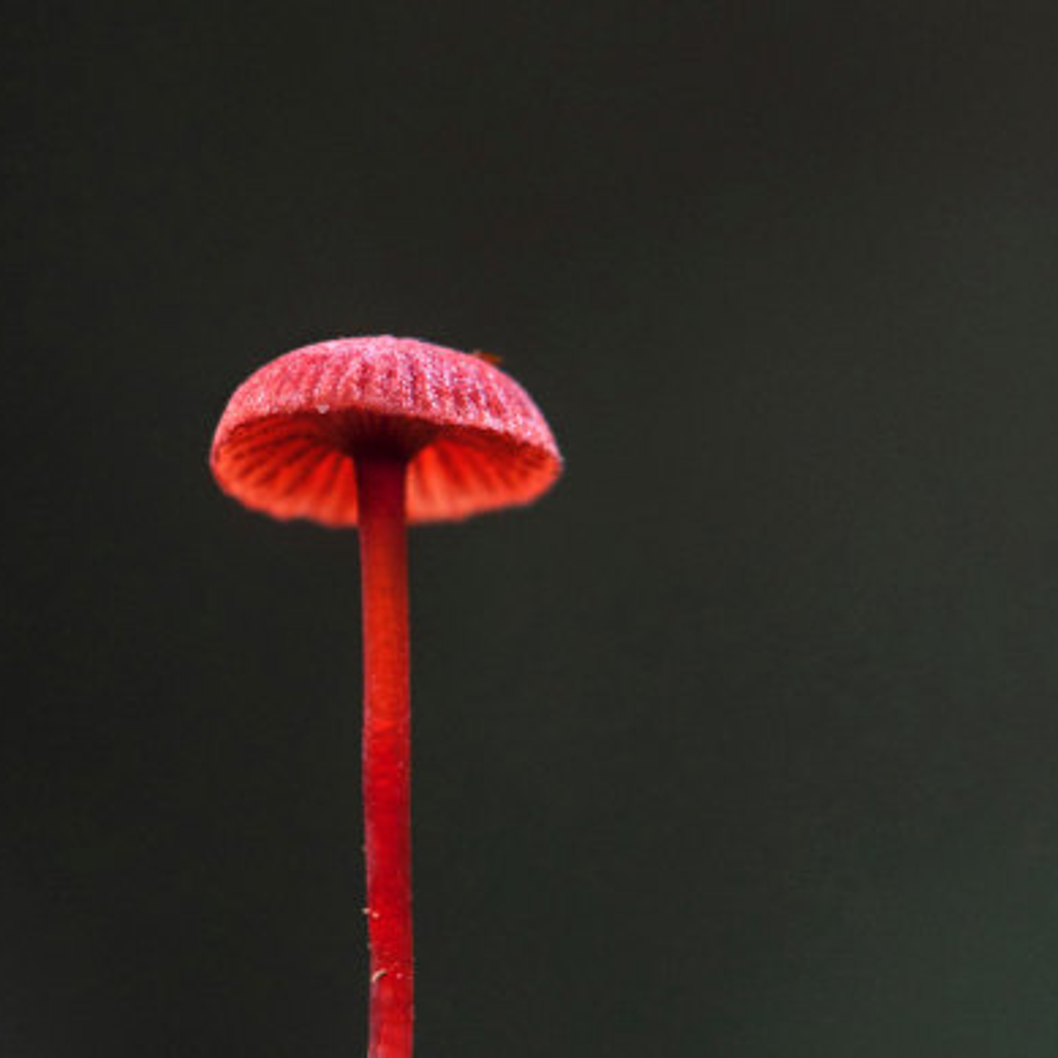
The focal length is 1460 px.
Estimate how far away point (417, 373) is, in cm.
4.8
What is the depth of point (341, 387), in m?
0.048
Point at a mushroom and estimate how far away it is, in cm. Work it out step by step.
Position in the image: (384, 482)
Edges: (384, 335), (395, 1053)
Size in the image = √((395 − 384)² + (1053 − 335)²) = 718 px
Real size ≈ 2.5 cm
Distance = focal length × real size / size in the image = 1460 × 2.5 / 718 = 5.1 cm
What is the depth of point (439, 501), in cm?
6.1
